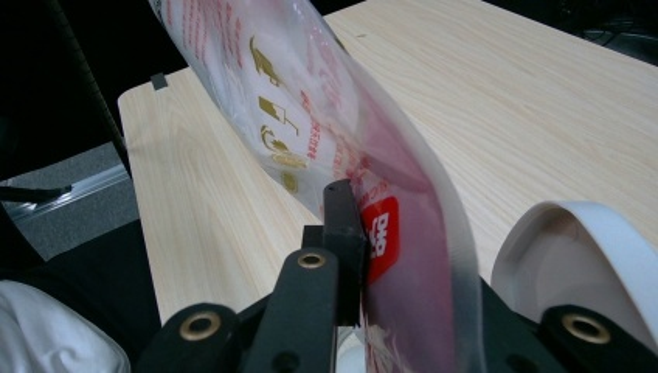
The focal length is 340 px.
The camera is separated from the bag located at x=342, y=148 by 0.133 m.
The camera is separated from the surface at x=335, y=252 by 0.087 m.
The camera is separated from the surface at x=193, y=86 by 0.497 m.
